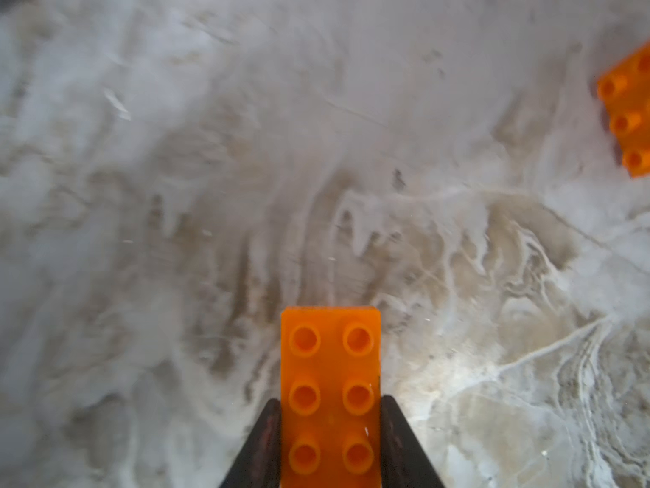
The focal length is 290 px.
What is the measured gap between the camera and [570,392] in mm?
127

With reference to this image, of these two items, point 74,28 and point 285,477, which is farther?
point 74,28

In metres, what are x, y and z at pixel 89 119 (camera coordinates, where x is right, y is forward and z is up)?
(-0.118, 0.147, 0.058)

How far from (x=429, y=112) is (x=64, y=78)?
7.20 inches

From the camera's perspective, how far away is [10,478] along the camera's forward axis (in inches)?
5.47

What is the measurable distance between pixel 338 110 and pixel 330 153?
0.020 metres

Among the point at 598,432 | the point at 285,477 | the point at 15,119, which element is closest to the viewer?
the point at 285,477

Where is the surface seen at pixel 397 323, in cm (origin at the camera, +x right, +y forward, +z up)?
(3.4, 13.3, -3.5)

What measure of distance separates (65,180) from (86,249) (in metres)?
0.034

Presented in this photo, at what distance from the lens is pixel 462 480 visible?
127 millimetres

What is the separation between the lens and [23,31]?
0.151 metres

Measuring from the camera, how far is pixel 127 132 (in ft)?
0.478

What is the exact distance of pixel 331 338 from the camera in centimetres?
8.8

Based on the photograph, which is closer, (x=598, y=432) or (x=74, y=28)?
(x=598, y=432)

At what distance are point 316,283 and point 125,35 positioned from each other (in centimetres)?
15.1

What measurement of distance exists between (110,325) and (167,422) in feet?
0.172

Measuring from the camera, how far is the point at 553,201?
0.436ft

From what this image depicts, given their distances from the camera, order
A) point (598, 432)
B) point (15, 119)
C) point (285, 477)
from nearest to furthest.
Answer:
1. point (285, 477)
2. point (598, 432)
3. point (15, 119)

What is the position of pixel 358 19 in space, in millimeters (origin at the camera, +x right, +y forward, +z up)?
(16, 143, 102)

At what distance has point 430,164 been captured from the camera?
0.137 meters

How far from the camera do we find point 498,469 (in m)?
0.126

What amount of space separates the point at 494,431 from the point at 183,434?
0.481 ft

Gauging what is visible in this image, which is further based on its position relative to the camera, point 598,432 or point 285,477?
point 598,432
